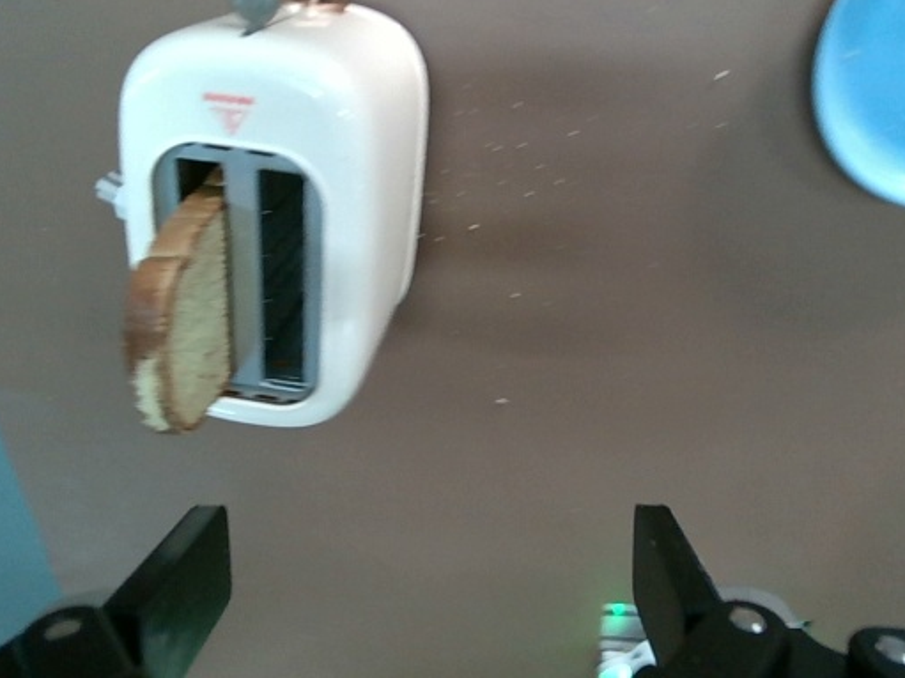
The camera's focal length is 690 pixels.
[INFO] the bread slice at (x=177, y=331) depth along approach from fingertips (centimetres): 14.7
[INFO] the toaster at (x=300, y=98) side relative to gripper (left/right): left
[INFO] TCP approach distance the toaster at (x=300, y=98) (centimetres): 16.2
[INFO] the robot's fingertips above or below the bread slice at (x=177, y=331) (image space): below
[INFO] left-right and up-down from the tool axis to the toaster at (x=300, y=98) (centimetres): 7.1 to the left / 12.3 up
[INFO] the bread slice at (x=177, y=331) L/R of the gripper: left
